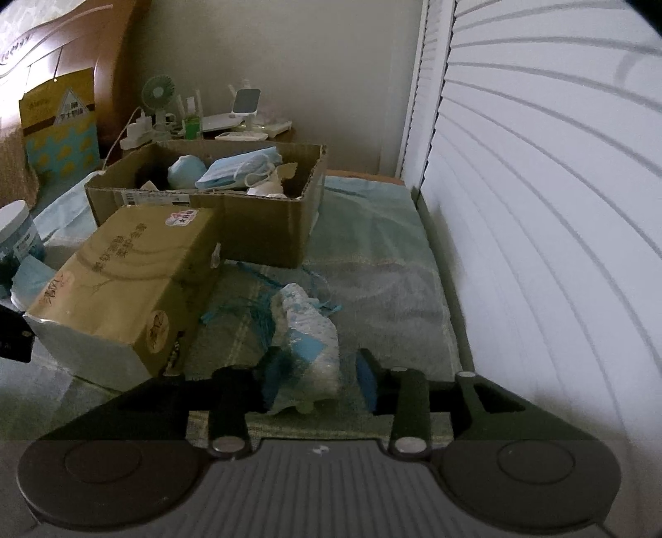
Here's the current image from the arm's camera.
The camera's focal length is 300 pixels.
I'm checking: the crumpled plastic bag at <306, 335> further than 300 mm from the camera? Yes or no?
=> No.
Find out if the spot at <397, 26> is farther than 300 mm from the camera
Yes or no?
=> Yes.
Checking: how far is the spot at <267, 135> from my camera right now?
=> 678 mm.
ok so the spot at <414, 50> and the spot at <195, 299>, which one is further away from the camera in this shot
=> The more distant is the spot at <414, 50>.
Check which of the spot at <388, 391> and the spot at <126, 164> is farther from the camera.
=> The spot at <126, 164> is further.
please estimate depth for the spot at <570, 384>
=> Looks like 98 mm.
